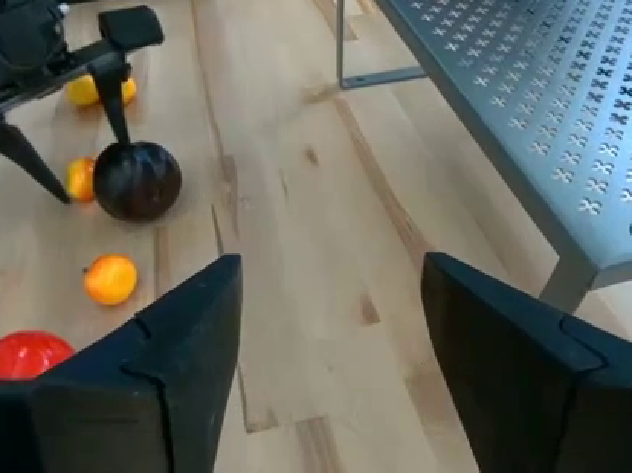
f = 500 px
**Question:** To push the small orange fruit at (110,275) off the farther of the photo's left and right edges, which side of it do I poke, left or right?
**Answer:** left

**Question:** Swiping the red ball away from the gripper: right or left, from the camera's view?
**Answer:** left

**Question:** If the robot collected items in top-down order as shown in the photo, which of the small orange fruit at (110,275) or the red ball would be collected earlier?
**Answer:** the small orange fruit

